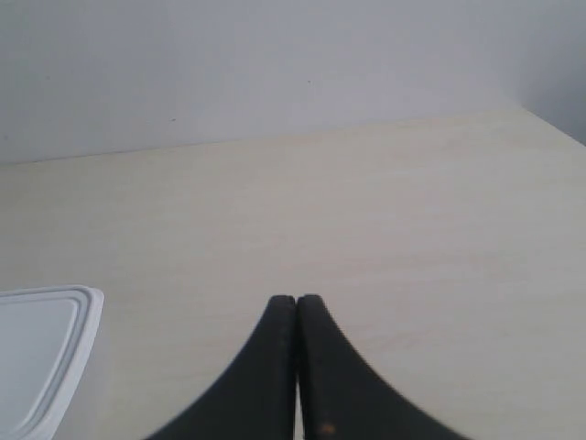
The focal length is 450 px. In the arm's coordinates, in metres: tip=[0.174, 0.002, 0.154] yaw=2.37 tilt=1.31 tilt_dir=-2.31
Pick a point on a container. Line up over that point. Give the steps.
Container: pixel (41, 352)
Going straight down, the gripper lands: below the picture
Offset right in the picture ≈ -0.159 m
Offset up in the picture ≈ 0.092 m
Picture right, in the arm's axes = (cos(yaw), sin(yaw)) = (cos(2.37), sin(2.37)) = (-0.717, 0.697)
Picture up, in the arm's axes = (-sin(yaw), cos(yaw)) = (-0.697, -0.717)
Move = offset right * picture right + offset up * picture up = -0.159 * (-0.717, 0.697) + 0.092 * (-0.697, -0.717) = (0.050, -0.177) m
Goal = tip + move = (0.174, 0.002) + (0.050, -0.177) = (0.224, -0.175) m
Distance to move = sqrt(0.050^2 + (-0.177)^2) = 0.184 m
Lined up to begin with (within 0.02 m)? 0.184 >= 0.02, so no
